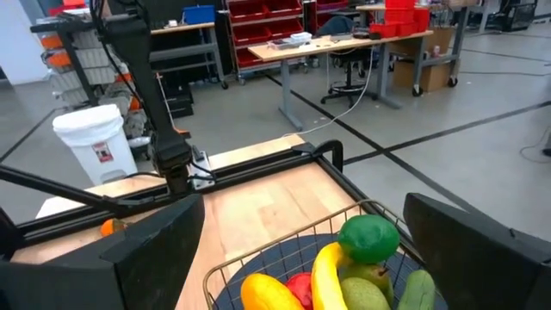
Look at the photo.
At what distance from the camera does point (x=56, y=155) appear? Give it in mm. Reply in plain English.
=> Point (x=56, y=155) appears at a camera distance of 2803 millimeters.
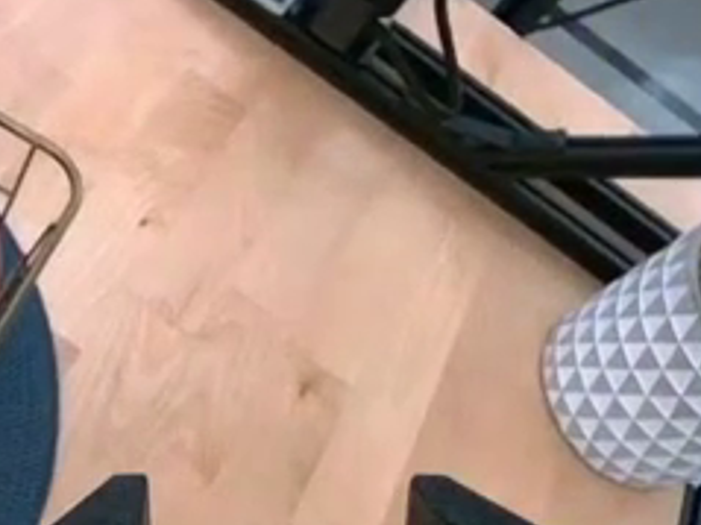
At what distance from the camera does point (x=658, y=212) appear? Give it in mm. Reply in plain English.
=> Point (x=658, y=212) appears at a camera distance of 770 millimeters.
